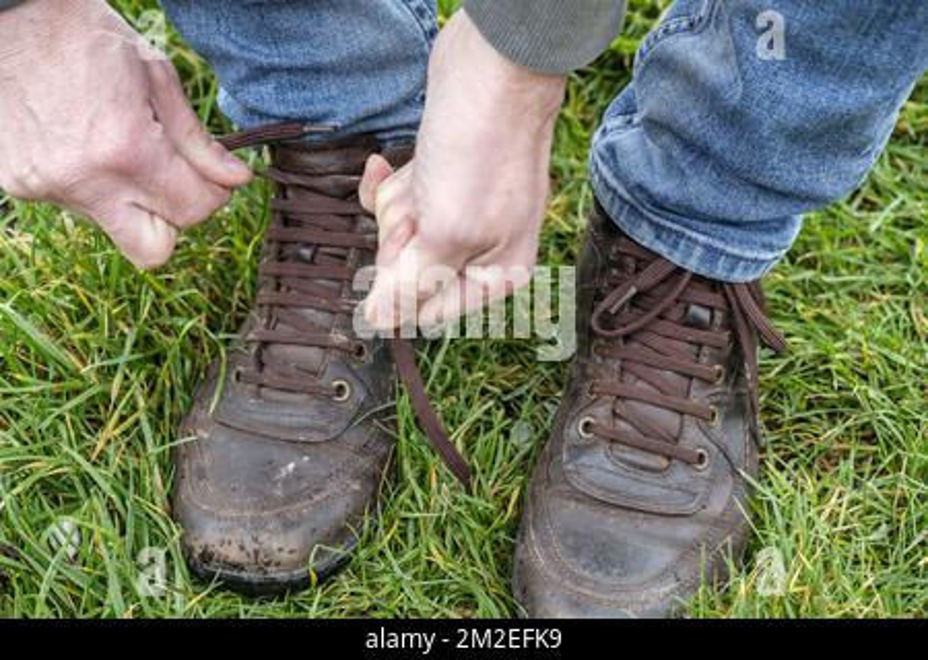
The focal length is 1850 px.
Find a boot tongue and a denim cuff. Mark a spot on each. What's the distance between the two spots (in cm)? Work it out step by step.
Boot tongue: at (314, 184), depth ≈ 93.7 cm
Denim cuff: at (679, 238), depth ≈ 89.2 cm
Gap across the image ≈ 18.2 cm
Depth gap = 93.7 - 89.2 = 4.5 cm
Straight-line distance = √(gap across the image² + depth gap²) = √(18.2² + 4.5²) = 18.7 cm
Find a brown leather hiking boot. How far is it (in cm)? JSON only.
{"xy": [297, 388], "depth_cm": 92.5}
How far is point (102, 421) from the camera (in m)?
0.960
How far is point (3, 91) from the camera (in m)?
0.829
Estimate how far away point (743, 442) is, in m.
0.932
